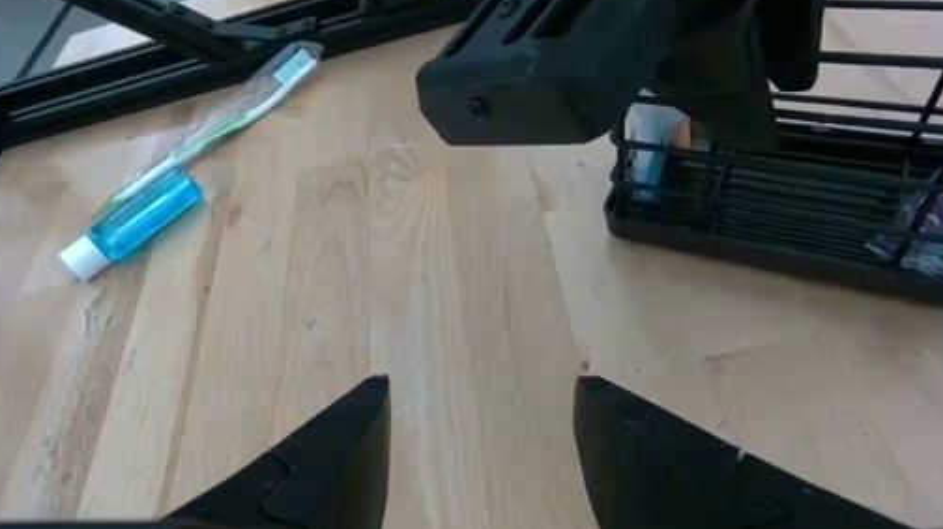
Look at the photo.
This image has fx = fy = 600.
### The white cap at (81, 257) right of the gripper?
No.

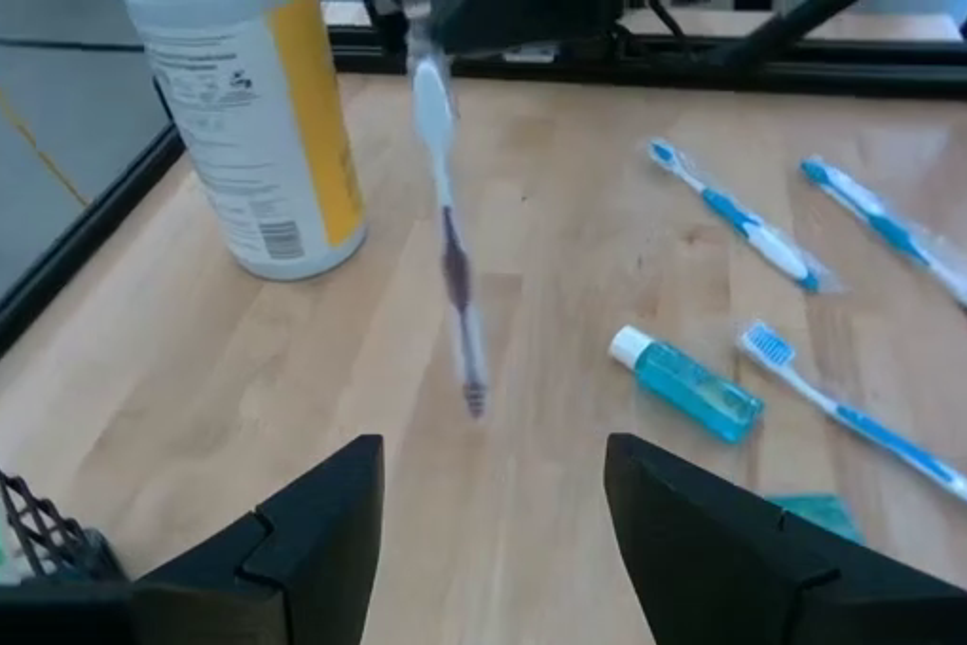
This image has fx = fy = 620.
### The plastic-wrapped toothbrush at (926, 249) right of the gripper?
Yes.

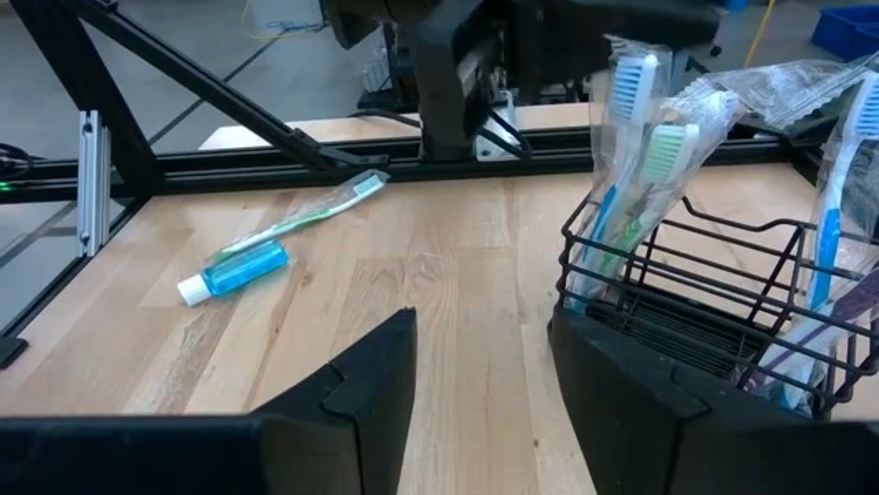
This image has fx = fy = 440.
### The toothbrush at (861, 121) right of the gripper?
Yes.

